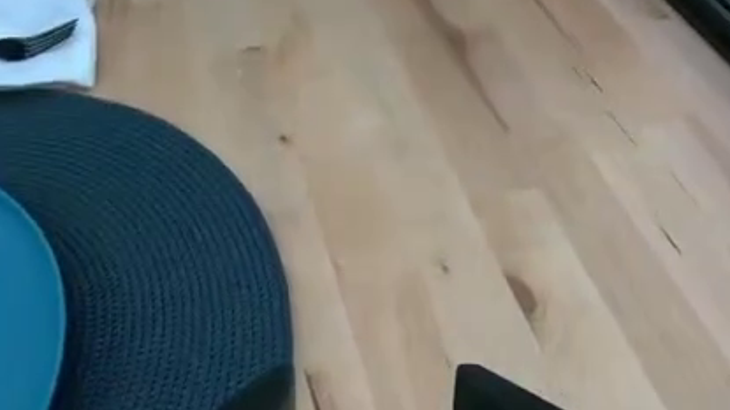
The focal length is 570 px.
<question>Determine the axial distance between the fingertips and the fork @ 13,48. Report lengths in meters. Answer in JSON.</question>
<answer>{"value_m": 0.338}</answer>
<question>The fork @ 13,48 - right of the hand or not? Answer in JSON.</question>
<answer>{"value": false}</answer>
